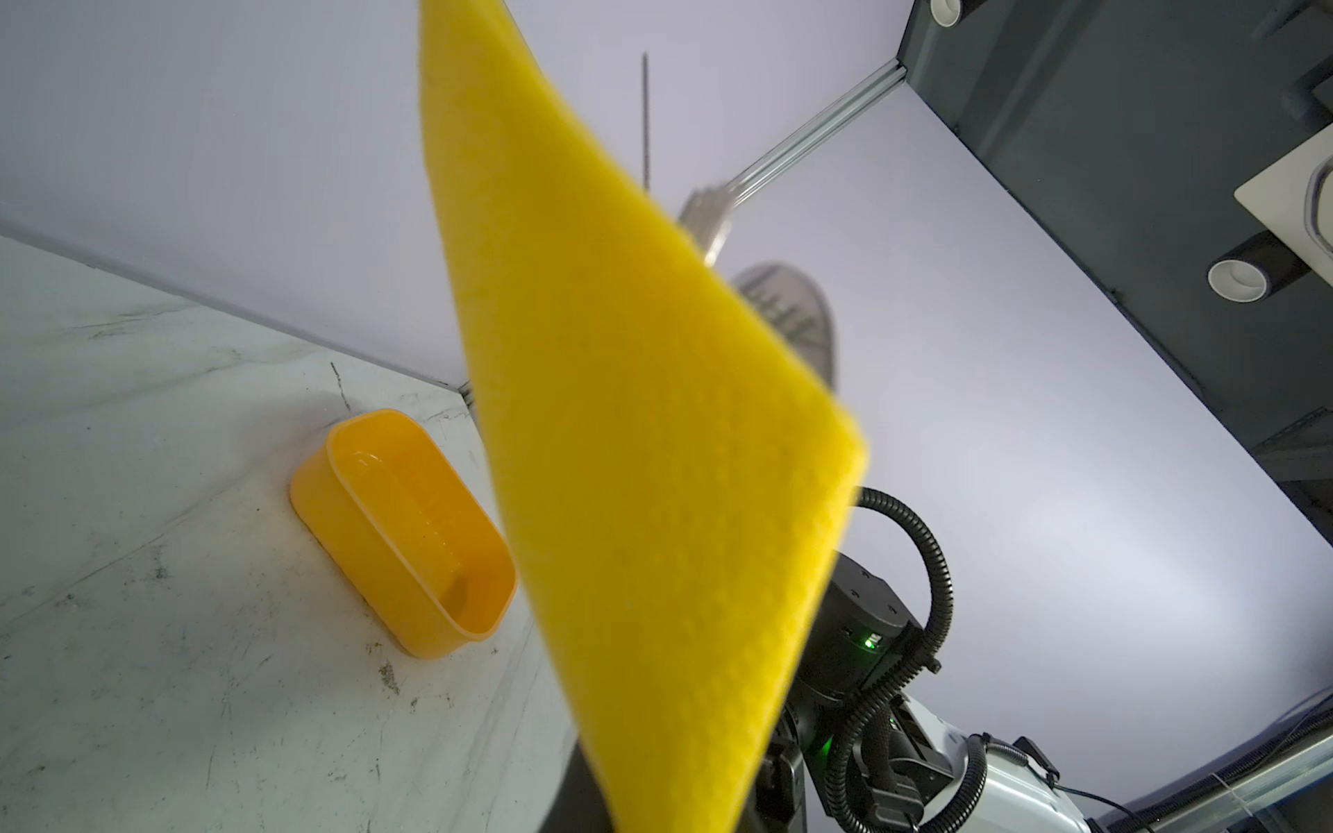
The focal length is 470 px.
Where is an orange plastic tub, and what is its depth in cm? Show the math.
Location: (382, 498)
Endpoints: (350, 579), (466, 488)
Apparent size = sqrt((466 - 350)**2 + (579 - 488)**2) = 147 px
Actual size ~ 15.9 cm
Depth = focal length * actual size / apparent size = 470 * 15.9 / 147 = 50.8 cm
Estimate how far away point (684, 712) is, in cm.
5.6
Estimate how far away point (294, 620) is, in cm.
37.5
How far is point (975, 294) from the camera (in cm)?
73.3
